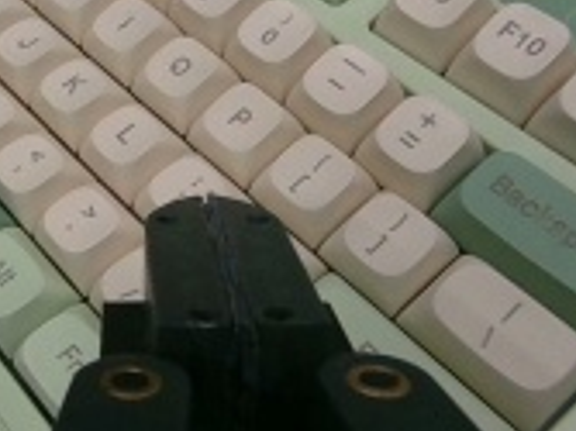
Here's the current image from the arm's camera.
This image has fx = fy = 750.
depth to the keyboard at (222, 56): 16.5 cm.
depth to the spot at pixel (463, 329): 13.0 cm.
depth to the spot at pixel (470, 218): 13.8 cm.
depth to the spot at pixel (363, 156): 14.8 cm.
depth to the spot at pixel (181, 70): 15.8 cm.
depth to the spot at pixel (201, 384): 7.5 cm.
